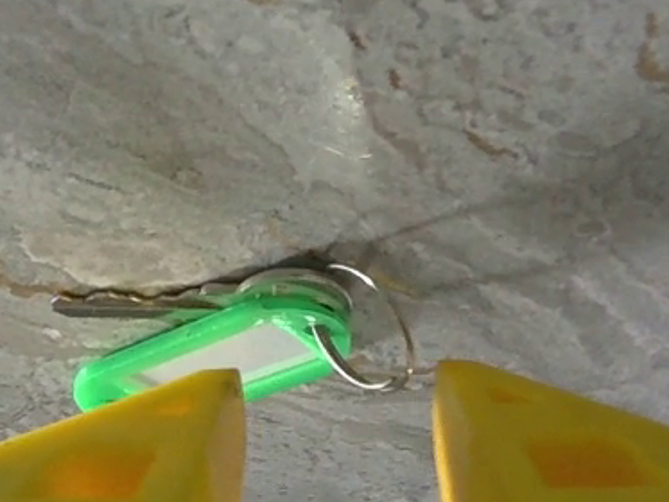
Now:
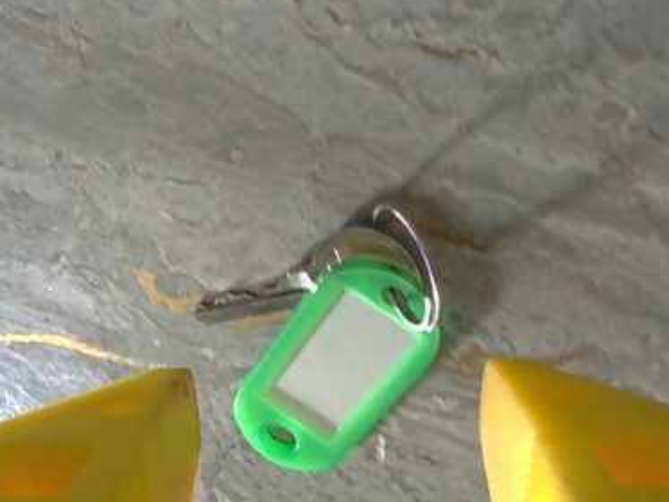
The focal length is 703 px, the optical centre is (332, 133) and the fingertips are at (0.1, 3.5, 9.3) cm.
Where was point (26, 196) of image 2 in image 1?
out of view
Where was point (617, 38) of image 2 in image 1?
[639, 180]
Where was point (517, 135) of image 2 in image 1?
[506, 226]
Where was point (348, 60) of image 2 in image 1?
[383, 123]
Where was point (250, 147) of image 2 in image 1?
[209, 171]
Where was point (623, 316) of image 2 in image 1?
[497, 351]
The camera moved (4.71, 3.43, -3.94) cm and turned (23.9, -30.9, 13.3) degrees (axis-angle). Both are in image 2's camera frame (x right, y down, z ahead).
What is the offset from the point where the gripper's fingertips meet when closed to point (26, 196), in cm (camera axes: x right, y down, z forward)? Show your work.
Same point in image 1: out of view, so can't triangulate
Depth ≈ 12.7 cm
Right of the camera = (x - centre x) * depth / focal length = (26 - 332) * 12.7 / 703 = -5.5 cm
Down from the camera = (y - centre y) * depth / focal length = (196 - 133) * 12.7 / 703 = 1.1 cm
Offset = (right, down, depth) - fingertips = (-5.5, 1.1, 12.7) - (0.1, 3.5, 9.3) = (-5.6, -2.4, 3.4) cm
If I closed now, would that point be between the fingertips? no
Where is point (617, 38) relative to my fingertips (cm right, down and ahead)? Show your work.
Same point in image 1: (639, 180)
Lens distortion: small
With the camera's turn undone = (639, 180) rotated by (-23.9, 30.9, -13.3) degrees = (1492, 441)
Shift in x = 1492 - 617 = 875 px
Pixels from centre = 1492 - 332 = 1160 px
Depth = (focal length * move right - pixels from centre * move ahead) / shift = (703 * 4.71 - 1160 * (-3.94)) / 875 = (3311.13 - (-4570.4)) / 875 = 7881.53 / 875 = 9.0 cm
Right of the camera = (x - centre x) * depth / focal length = (617 - 332) * 9.0 / 703 = 3.6 cm
Down from the camera = (y - centre y) * depth / focal length = (38 - 133) * 9.0 / 703 = -1.2 cm
Offset = (right, down, depth) - fingertips = (3.6, -1.2, 9.0) - (0.1, 3.5, 9.3) = (3.5, -4.7, -0.3) cm
If I closed now, would that point be between the fingertips? no
